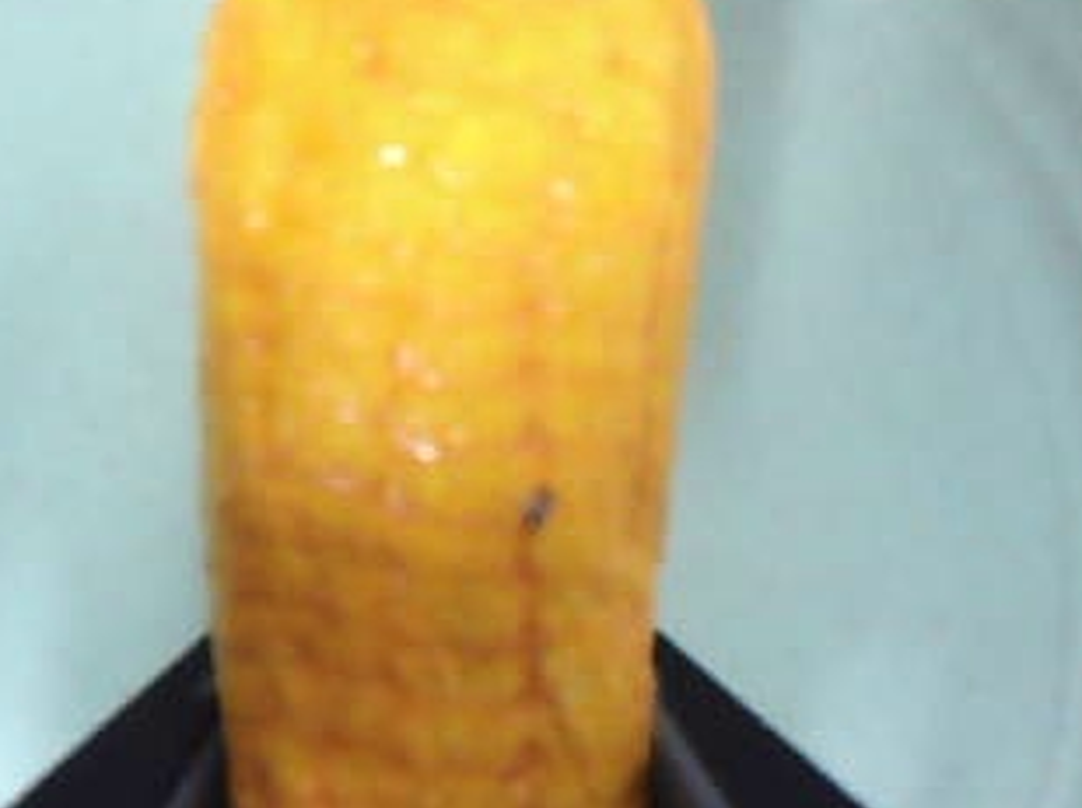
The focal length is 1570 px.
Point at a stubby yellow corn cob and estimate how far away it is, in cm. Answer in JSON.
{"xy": [456, 78], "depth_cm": 9.3}
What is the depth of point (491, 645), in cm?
9.5
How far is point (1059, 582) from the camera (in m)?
0.156
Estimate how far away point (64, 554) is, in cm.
15.3
